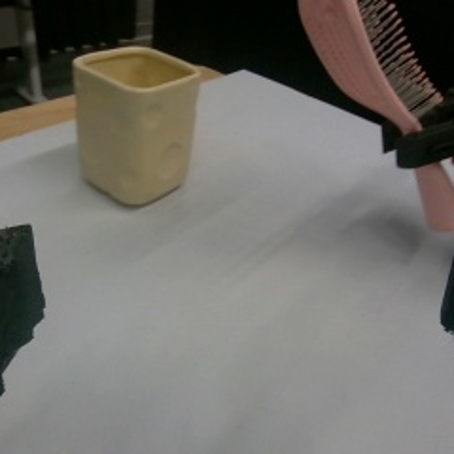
Q: Measure longest side of the beige cup. Measure in m.
A: I'd say 0.137 meters.
Q: Would you mind estimating how wide the beige cup is? Measure in m.
A: It's about 0.095 meters across.
Q: How far from the camera would you say the beige cup is? Measure in m.
A: Roughly 0.330 meters from the viewpoint.
